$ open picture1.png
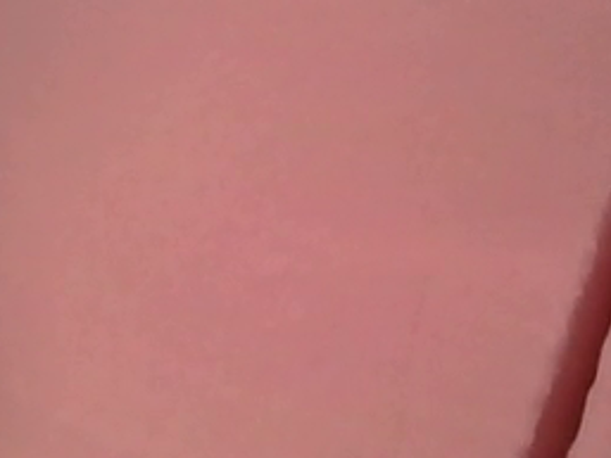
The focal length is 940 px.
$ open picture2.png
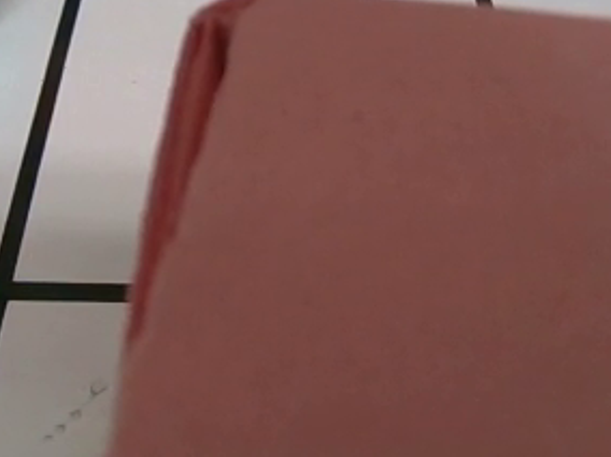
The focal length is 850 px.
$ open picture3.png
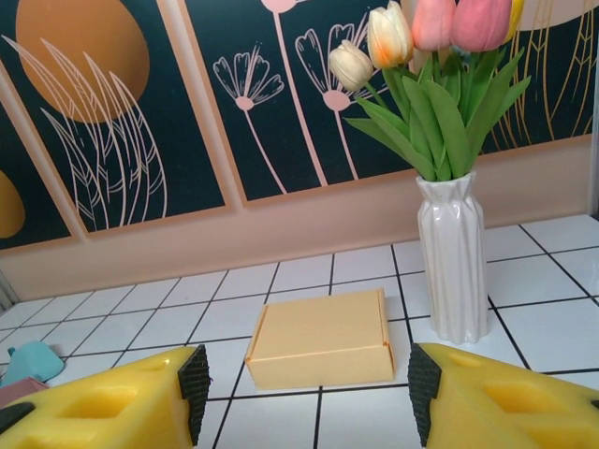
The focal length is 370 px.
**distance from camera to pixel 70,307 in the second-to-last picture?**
148 millimetres

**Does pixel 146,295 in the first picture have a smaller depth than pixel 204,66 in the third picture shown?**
Yes

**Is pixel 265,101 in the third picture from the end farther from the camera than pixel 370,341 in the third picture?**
No

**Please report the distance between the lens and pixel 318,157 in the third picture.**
625 millimetres

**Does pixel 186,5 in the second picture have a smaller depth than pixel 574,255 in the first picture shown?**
No

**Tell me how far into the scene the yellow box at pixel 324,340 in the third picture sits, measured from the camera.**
388 millimetres

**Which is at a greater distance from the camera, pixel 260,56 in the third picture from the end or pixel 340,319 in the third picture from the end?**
Pixel 260,56 in the third picture from the end

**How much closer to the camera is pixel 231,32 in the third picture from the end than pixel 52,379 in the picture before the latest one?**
26 millimetres

